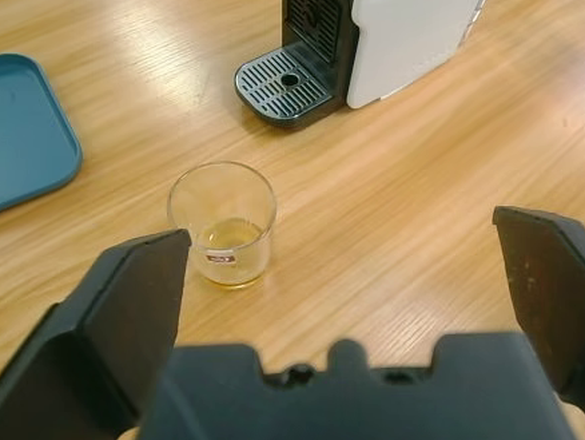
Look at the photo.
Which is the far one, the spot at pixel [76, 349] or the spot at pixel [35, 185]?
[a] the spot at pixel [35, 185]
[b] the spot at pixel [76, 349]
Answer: [a]
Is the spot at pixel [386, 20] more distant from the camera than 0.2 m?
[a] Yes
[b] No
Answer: [a]
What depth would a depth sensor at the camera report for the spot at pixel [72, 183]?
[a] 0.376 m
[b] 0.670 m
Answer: [a]
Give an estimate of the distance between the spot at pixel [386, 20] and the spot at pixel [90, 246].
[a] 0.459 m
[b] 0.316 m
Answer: [b]
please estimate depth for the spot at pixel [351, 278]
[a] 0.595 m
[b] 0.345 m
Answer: [b]
